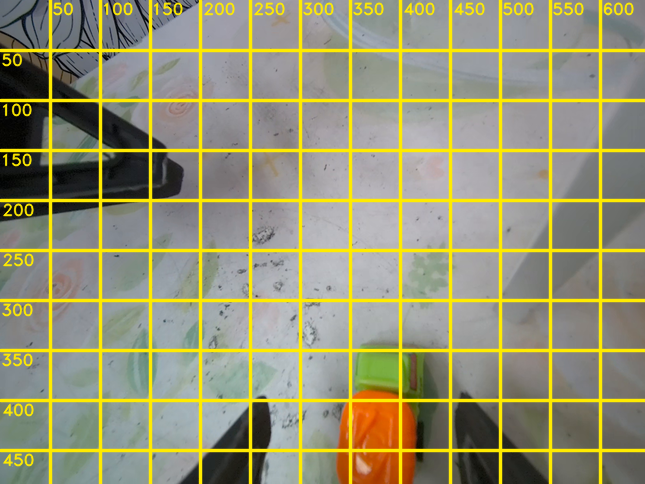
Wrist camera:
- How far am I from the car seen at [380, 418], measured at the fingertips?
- 10mm.
